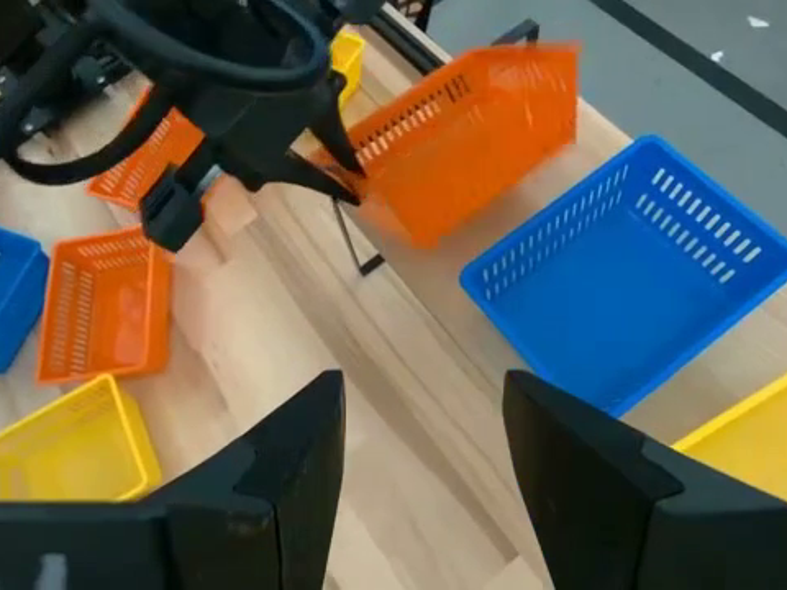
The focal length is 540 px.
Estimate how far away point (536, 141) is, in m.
0.389
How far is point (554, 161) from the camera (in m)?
0.395
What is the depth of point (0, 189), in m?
0.669
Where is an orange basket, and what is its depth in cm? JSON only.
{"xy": [107, 312], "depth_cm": 57.8}
